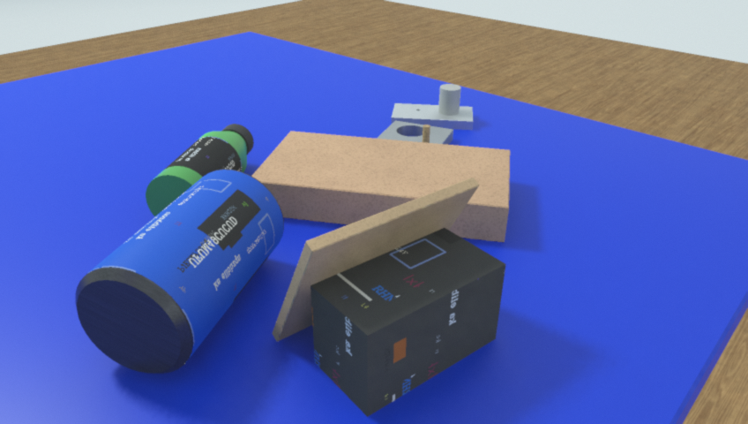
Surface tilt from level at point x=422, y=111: 0°
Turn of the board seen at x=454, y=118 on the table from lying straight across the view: 7°
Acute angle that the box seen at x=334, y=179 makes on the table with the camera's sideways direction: 12°
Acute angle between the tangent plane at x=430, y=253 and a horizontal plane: 0°
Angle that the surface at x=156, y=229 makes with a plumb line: 81°
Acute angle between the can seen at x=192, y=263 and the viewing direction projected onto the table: 16°
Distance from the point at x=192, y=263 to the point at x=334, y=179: 6.6 inches
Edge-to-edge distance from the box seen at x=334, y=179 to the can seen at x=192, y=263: 2.0 inches
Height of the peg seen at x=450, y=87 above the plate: 1.1 inches
